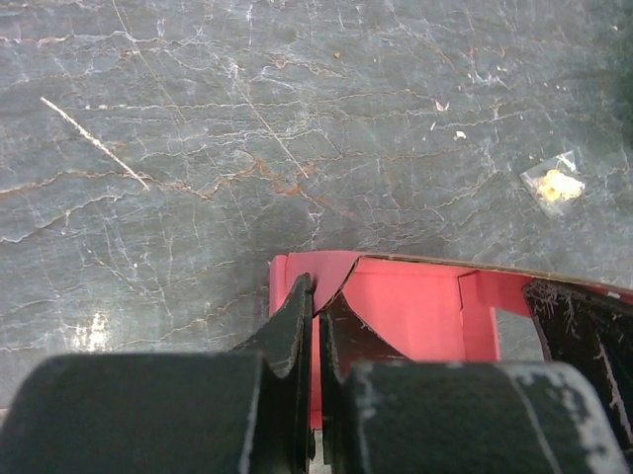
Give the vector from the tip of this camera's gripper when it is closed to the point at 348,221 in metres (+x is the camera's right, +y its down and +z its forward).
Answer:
(0.018, -0.029, 0.088)

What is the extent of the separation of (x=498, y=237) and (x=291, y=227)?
0.149 m

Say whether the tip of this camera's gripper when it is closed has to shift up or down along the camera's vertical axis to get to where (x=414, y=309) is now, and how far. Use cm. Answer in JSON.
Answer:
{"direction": "down", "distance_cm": 2.3}

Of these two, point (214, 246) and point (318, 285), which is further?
point (214, 246)

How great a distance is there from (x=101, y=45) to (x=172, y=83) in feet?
0.135

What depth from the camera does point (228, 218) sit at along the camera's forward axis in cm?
21.5

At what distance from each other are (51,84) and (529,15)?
357 mm

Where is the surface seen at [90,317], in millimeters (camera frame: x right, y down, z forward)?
(-112, 39, 186)

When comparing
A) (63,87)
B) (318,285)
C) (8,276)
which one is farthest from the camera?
(63,87)

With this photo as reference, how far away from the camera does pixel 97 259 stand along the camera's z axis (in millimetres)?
191

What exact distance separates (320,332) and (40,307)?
157 mm

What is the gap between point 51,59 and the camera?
0.202 metres

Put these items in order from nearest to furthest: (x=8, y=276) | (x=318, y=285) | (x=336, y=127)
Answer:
(x=318, y=285), (x=8, y=276), (x=336, y=127)

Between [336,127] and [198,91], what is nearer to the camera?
[198,91]

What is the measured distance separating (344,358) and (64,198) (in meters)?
0.182

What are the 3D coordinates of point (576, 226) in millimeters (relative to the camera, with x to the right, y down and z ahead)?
(196, -9, 297)

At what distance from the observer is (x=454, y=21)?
0.973 feet

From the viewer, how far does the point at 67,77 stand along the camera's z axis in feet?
0.664

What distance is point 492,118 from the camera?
290 millimetres

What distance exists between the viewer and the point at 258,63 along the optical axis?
9.37 inches

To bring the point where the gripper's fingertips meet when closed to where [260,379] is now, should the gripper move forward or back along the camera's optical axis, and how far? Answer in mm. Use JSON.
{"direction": "back", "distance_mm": 113}

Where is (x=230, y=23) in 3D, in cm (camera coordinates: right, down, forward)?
(-5.7, -13.3, 23.7)

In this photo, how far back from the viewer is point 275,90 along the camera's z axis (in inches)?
9.39

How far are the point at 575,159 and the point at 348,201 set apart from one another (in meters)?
0.205

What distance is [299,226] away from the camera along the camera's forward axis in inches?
8.94

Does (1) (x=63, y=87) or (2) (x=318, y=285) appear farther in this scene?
(1) (x=63, y=87)

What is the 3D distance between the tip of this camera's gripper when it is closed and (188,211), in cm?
9.8
